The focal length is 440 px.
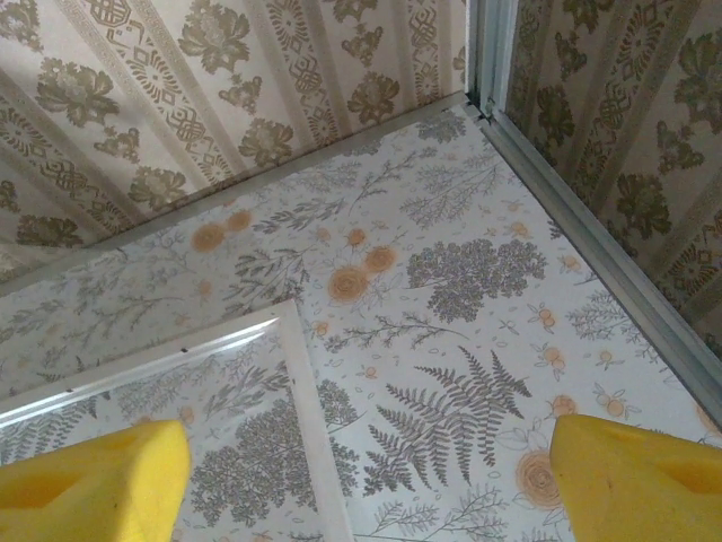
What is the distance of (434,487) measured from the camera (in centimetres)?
34.1

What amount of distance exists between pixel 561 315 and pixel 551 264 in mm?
52

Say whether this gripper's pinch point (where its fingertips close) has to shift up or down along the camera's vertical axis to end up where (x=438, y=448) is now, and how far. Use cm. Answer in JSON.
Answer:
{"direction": "down", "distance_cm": 10.8}

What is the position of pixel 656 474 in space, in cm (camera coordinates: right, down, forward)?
(4.4, 3.1, 6.5)

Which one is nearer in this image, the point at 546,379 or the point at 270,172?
the point at 546,379

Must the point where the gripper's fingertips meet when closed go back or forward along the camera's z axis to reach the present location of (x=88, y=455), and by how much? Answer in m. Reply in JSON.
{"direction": "back", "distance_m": 0.020}

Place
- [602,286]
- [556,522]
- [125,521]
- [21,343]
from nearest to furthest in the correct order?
[125,521]
[556,522]
[602,286]
[21,343]

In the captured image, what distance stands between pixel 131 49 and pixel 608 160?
0.46 m

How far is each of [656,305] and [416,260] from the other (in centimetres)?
21.6

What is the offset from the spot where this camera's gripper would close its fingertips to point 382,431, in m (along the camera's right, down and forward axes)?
(0.014, 0.099, 0.275)

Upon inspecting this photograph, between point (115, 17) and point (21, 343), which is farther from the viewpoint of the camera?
point (21, 343)

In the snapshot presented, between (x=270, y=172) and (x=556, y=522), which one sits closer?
(x=556, y=522)

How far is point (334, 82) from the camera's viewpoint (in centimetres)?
50.4

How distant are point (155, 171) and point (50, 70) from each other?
13.8 cm

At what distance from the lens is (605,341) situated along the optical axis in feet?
1.22

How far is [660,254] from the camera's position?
405 millimetres

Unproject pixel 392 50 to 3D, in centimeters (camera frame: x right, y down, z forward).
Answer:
(3.1, -25.0, 49.8)

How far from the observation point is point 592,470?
7.9 cm

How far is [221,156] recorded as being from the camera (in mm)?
524

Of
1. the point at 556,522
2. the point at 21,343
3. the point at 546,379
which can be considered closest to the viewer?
the point at 556,522

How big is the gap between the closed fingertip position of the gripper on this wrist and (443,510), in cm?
28.7

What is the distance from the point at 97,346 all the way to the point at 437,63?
1.647 ft

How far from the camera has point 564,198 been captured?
18.01 inches

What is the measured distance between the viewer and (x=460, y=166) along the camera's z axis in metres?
0.49

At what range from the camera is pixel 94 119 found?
17.16 inches

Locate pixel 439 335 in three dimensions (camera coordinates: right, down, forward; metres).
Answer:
(0.068, 0.059, 0.401)

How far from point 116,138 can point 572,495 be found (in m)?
0.51
